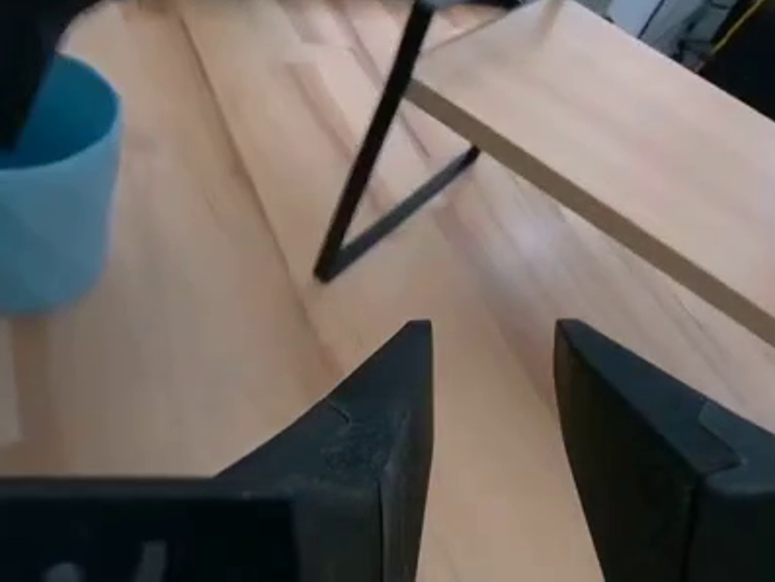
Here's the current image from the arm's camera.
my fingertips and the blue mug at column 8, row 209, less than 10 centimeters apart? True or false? false
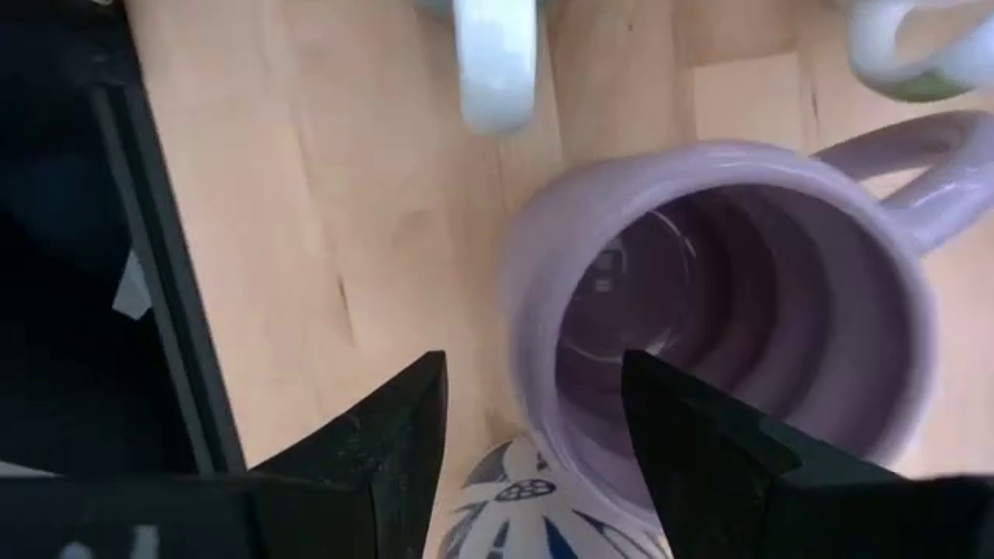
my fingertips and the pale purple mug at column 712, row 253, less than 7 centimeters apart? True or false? false
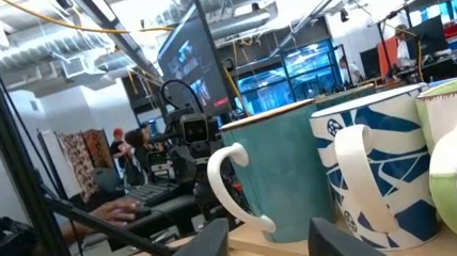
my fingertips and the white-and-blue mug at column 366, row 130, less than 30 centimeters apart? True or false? true
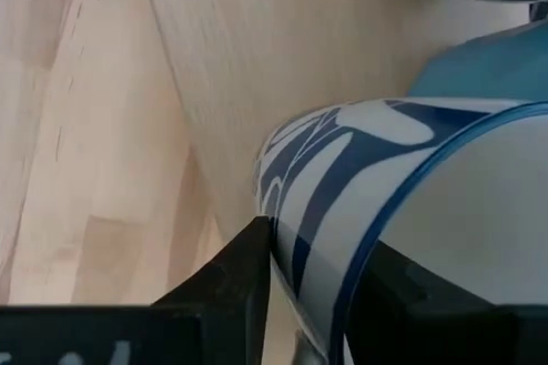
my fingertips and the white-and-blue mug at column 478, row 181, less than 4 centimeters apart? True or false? false
